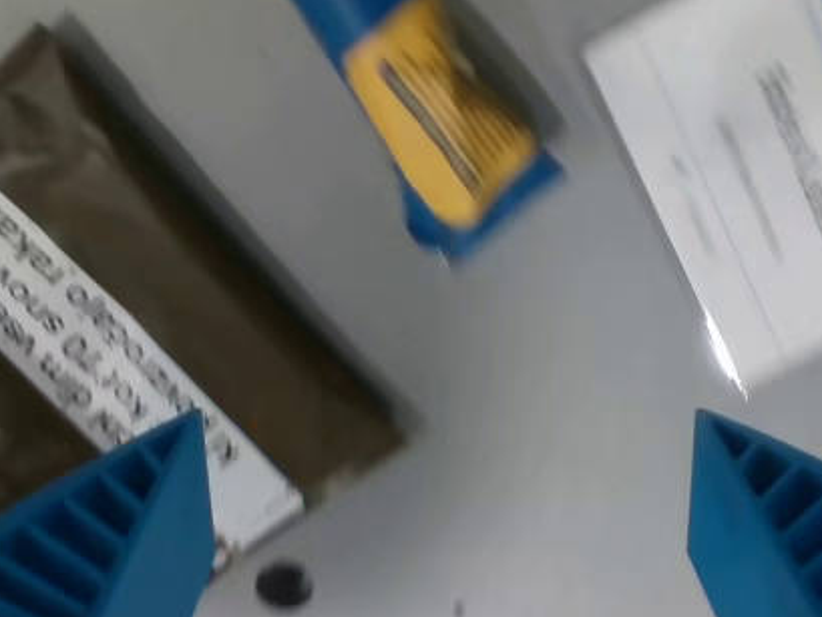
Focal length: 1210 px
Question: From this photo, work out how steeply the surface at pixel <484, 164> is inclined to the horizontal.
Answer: Approximately 29°.

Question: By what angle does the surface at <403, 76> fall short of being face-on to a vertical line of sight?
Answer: Approximately 5°.

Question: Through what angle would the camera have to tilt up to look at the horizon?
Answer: Approximately 71°.

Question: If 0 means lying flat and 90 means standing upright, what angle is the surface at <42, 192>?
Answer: Approximately 6°.

